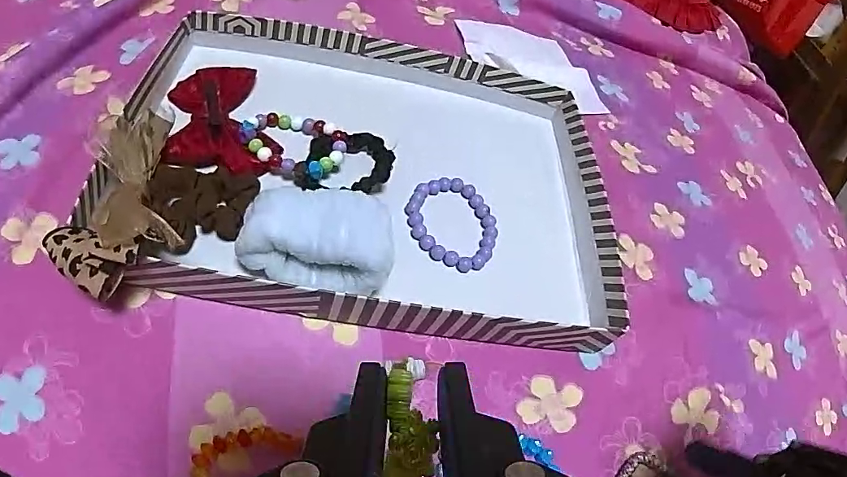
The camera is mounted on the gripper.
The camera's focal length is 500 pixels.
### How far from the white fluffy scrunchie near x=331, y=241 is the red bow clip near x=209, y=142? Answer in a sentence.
The straight-line distance between the red bow clip near x=209, y=142 and the white fluffy scrunchie near x=331, y=241 is 0.120 m.

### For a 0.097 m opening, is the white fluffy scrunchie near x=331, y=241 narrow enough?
Yes

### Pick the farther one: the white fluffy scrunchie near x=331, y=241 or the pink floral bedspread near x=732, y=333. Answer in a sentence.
Seen from the camera, of the white fluffy scrunchie near x=331, y=241 and the pink floral bedspread near x=732, y=333 the further one is the pink floral bedspread.

